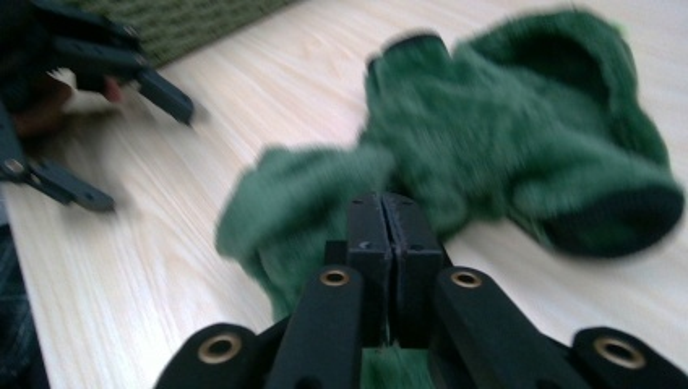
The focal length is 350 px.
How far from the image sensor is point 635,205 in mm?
129

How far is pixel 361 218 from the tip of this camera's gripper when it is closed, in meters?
0.022

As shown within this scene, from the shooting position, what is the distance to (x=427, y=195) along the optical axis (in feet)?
0.518

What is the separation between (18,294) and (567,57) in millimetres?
407

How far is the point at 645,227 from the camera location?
0.137 meters

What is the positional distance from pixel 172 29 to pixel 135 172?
0.138 m

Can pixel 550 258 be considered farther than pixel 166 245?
No

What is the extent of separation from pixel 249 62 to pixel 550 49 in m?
0.228

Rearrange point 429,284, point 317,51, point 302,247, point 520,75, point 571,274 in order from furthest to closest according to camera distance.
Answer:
point 317,51, point 520,75, point 571,274, point 302,247, point 429,284

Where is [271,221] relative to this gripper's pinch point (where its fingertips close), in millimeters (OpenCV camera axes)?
(-33, 3, 9)

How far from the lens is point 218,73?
0.299 m

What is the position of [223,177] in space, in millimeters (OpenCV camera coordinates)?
(-77, -11, 225)

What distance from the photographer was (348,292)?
0.217 feet

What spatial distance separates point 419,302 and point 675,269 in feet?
0.514

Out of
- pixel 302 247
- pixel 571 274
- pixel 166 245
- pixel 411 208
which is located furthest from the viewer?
pixel 166 245

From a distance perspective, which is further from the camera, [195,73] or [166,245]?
[195,73]

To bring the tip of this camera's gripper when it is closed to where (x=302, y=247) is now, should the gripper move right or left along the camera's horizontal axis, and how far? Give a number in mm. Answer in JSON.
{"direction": "left", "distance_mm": 24}

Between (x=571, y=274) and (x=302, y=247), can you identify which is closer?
(x=302, y=247)

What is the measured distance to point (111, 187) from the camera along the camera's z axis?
23.4 centimetres

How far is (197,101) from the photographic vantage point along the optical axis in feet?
0.914

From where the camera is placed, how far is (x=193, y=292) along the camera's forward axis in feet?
0.590

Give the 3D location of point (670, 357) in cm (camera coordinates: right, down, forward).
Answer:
(12.9, 6.4, 13.9)

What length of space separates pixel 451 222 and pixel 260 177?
0.089 meters

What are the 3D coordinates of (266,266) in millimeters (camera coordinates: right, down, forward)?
(-28, 27, 131)

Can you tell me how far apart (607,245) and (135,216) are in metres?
0.248

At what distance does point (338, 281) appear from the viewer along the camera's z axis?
0.235ft

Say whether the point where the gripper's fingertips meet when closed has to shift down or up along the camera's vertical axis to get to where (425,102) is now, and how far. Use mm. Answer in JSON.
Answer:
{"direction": "up", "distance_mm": 52}
